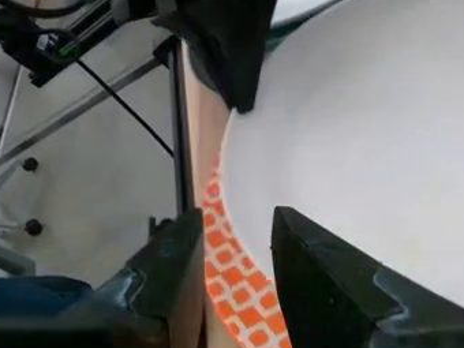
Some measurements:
**Question:** Exercise: find the lateral displacement from the fingertips to the white dish at <438, 128>. Round it.
**Answer:** 0.12m to the right.

**Question:** Looking down the gripper's axis, how far ahead of the tips is the white dish at <438, 128>? Round it.
**Answer:** 0.13m.

